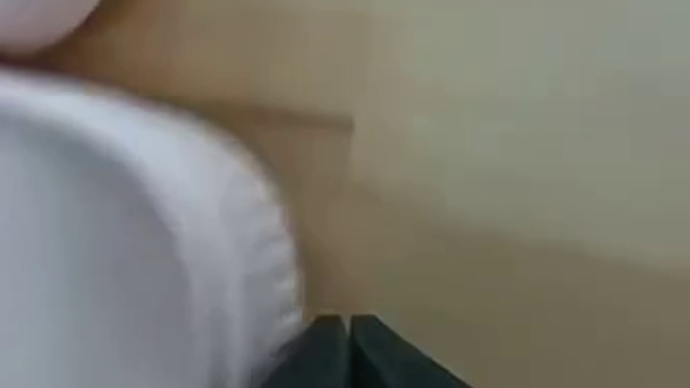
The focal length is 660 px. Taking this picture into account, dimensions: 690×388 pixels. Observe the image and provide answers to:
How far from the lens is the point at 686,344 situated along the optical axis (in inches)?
3.70

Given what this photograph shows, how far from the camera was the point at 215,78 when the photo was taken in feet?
0.392

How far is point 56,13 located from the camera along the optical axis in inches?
4.98

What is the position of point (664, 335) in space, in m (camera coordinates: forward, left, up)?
(0.095, -0.044, -0.020)

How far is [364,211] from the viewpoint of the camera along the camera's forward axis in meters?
0.110

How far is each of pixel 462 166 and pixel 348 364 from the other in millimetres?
36

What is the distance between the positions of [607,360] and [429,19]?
57 millimetres

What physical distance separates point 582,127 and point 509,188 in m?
0.013

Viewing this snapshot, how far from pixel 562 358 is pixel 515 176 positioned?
28 millimetres

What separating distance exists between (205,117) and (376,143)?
3.3 centimetres

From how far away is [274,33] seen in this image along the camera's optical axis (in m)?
0.114

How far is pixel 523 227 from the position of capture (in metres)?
0.101

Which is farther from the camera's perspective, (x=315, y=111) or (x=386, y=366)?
(x=315, y=111)

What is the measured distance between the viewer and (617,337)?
0.318ft

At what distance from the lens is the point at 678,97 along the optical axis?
0.093 meters

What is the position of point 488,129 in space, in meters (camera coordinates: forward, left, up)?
(0.102, -0.021, 0.009)

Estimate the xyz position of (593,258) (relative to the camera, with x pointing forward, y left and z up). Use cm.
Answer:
(9.8, -3.5, -0.9)

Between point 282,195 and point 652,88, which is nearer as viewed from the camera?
point 652,88

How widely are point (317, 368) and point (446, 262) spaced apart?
0.103ft

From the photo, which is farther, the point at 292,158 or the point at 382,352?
the point at 292,158

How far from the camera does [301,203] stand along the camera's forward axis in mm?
114
